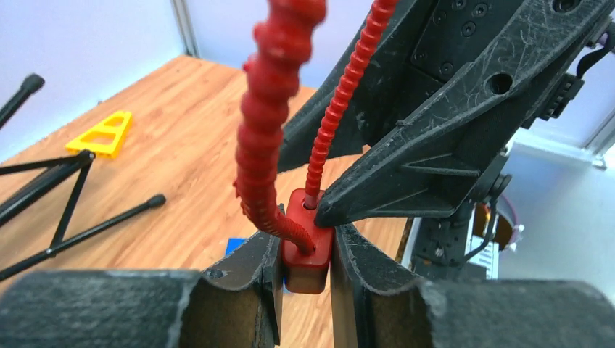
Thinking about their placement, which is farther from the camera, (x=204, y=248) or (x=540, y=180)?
(x=540, y=180)

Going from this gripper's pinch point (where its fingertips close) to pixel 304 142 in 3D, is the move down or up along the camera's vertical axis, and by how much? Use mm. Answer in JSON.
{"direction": "up", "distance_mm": 32}

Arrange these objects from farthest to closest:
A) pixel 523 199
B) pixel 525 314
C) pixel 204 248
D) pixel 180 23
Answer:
1. pixel 180 23
2. pixel 523 199
3. pixel 204 248
4. pixel 525 314

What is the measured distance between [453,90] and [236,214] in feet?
1.438

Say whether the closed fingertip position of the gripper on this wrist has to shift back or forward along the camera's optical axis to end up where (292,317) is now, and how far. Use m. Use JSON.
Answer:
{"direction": "forward", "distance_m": 0.247}

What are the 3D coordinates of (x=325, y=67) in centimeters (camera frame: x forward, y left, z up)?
(77.9, -3.2, 27.1)

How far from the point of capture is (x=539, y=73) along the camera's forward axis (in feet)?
0.339

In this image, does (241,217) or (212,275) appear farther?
(241,217)

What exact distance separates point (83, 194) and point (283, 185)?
0.337m

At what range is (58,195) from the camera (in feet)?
1.703

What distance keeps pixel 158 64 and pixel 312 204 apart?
35.02 inches

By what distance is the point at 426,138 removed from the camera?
109 mm

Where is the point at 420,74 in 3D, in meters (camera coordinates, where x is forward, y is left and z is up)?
(0.150, -0.052, 0.049)

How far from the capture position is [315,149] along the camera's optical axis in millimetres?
104

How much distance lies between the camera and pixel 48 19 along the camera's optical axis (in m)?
0.583

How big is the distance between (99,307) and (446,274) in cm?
47.1

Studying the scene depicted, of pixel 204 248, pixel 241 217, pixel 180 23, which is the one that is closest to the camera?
pixel 204 248

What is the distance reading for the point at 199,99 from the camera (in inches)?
28.47

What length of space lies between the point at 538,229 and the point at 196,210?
0.551 metres

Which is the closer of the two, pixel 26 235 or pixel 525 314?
pixel 525 314

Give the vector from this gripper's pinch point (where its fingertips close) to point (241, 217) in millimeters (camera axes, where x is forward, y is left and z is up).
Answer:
(351, 113, -47)

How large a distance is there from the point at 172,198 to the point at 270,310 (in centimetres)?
49.2

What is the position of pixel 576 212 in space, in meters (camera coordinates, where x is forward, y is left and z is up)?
(0.525, -0.445, -0.060)

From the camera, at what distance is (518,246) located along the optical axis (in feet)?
1.564

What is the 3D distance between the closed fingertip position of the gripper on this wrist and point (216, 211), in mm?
392

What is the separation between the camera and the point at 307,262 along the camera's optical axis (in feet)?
0.350

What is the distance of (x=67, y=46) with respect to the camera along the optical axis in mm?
625
